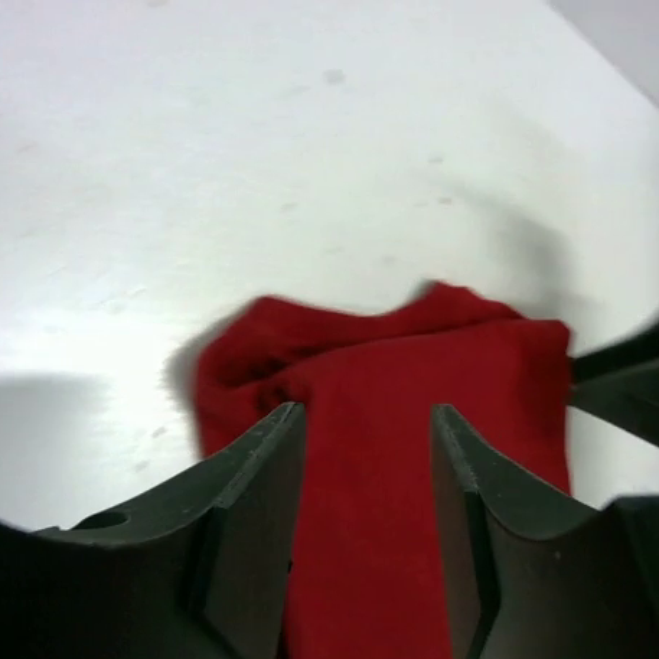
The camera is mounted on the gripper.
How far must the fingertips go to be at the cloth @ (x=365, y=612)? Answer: Approx. 18.1 centimeters.
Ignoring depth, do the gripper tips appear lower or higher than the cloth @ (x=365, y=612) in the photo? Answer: Higher.
